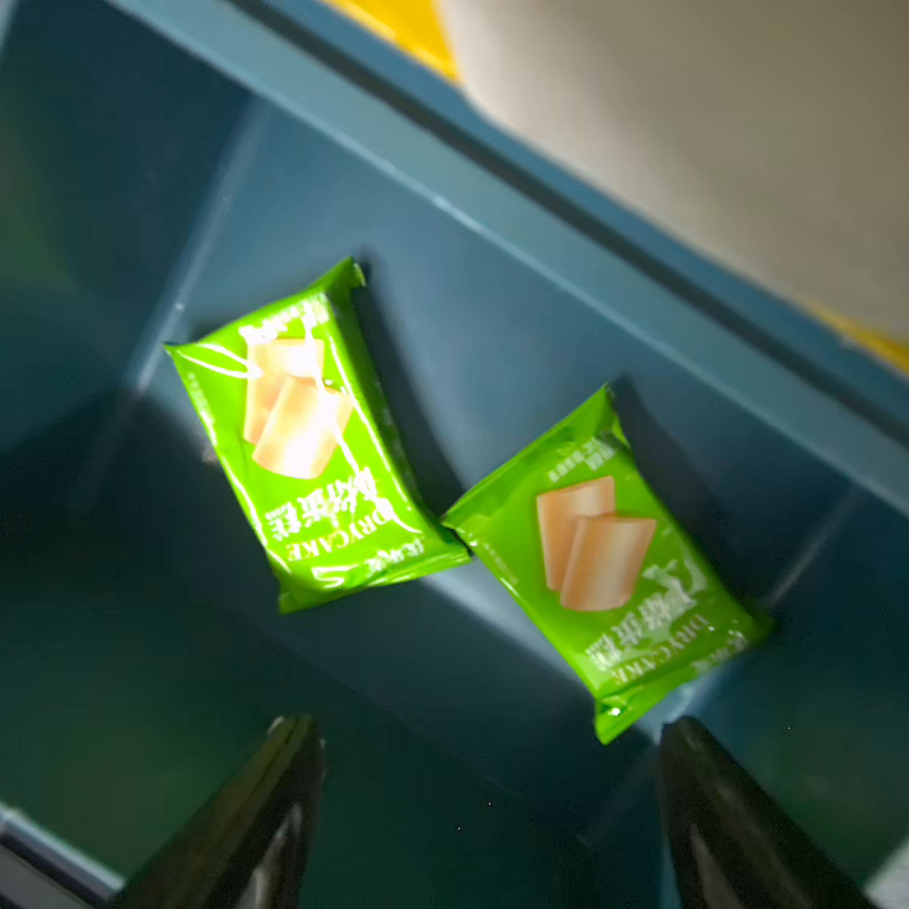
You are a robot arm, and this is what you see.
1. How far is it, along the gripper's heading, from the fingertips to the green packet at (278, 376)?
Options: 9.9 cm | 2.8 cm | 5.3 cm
9.9 cm
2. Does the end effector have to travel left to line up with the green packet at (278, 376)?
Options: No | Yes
Yes
